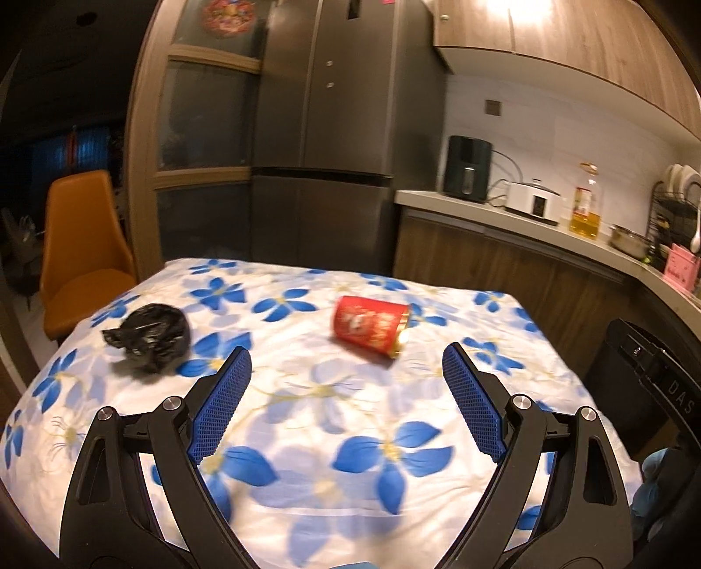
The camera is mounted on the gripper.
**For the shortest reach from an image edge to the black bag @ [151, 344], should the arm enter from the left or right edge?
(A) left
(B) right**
(A) left

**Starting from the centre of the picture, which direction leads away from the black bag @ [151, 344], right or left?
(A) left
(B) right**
(B) right

